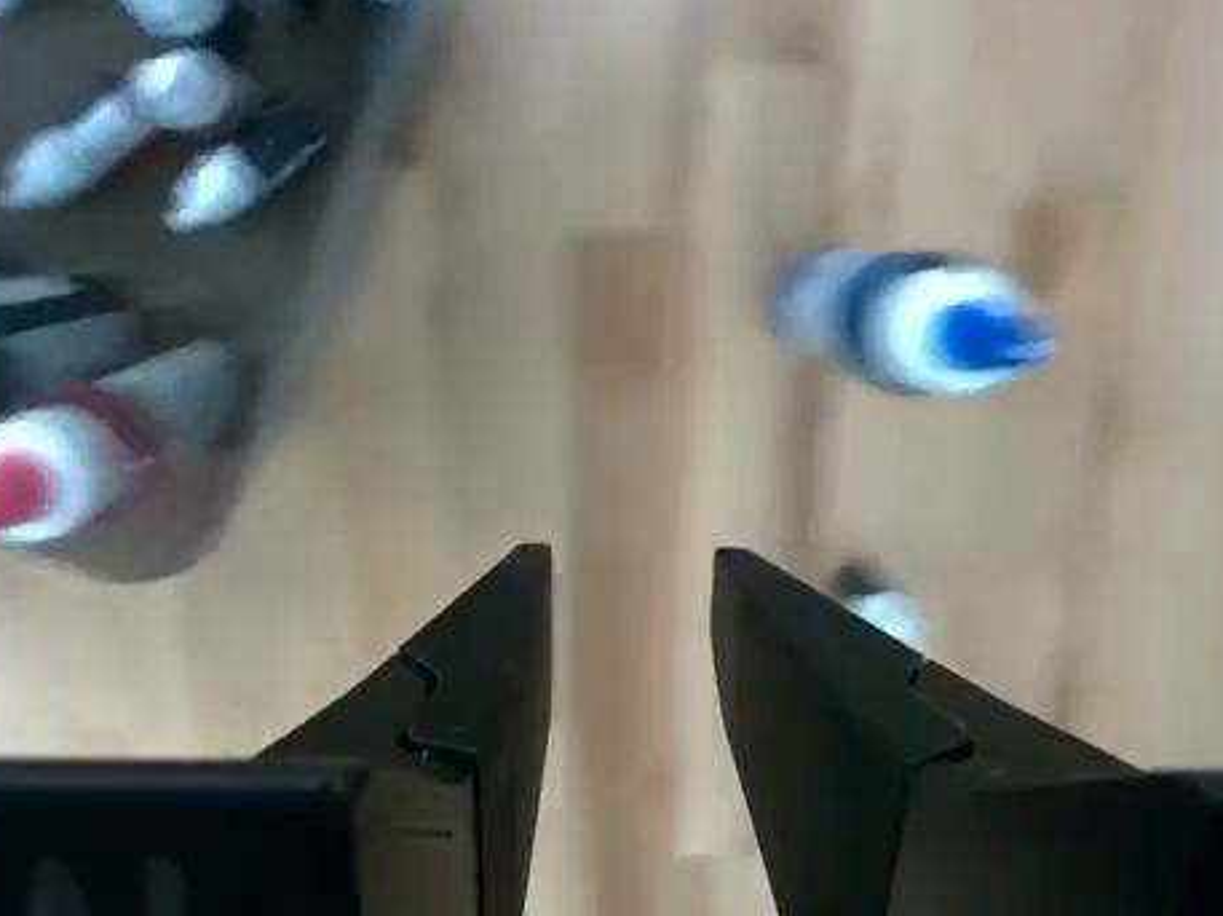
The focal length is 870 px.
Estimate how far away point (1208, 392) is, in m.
0.289
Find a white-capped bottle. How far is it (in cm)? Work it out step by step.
Position in the image: (70, 456)
Endpoints: (61, 396), (111, 511)
Size in pixels = √((111 − 61)² + (511 − 396)²) = 125 px
True size ≈ 2.7 cm
Depth = focal length × true size ÷ size in pixels = 870 × 2.7 ÷ 125 = 18.8 cm
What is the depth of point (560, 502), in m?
0.290
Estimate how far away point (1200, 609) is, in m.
0.309
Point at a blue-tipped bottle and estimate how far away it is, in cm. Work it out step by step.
Position in the image: (916, 317)
Endpoints: (910, 392), (915, 252)
Size in pixels = √((915 − 910)² + (392 − 252)²) = 140 px
True size ≈ 3.3 cm
Depth = focal length × true size ÷ size in pixels = 870 × 3.3 ÷ 140 = 20.5 cm
